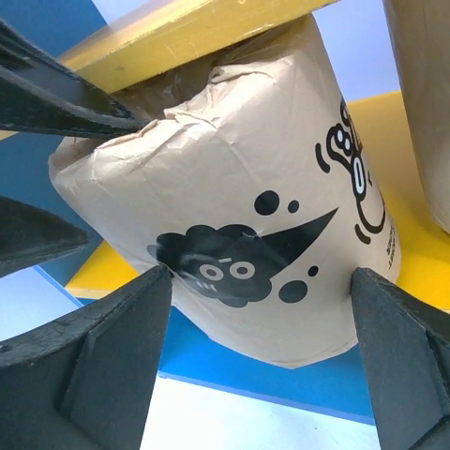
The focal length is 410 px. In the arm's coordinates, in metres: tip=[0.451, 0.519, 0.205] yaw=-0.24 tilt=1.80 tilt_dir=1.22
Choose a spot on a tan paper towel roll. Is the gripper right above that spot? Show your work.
Tan paper towel roll: pixel (232, 194)
Going straight down, the gripper lands at: (261, 274)
Error right in the picture ≈ 0.013 m, after correcting for the viewing angle (in raw pixels, the point is left of the landing spot)
Error up in the picture ≈ -0.013 m, after correcting for the viewing angle (in raw pixels, the point is above the landing spot)
Picture right, in the arm's axes = (cos(yaw), sin(yaw)) = (cos(-0.24), sin(-0.24)) = (0.971, -0.238)
Picture up, in the arm's axes = (-sin(yaw), cos(yaw)) = (0.238, 0.971)
Move = error right × picture right + error up × picture up = 0.013 × (0.971, -0.238) + (-0.013) × (0.238, 0.971) = (0.010, -0.016) m
Target = tip + move = (0.451, 0.519) + (0.010, -0.016) = (0.461, 0.503) m
Distance to move = √(0.010² + (-0.016)²) = 0.019 m
Lined up (within 0.02 m)? 0.019 < 0.02, so yes
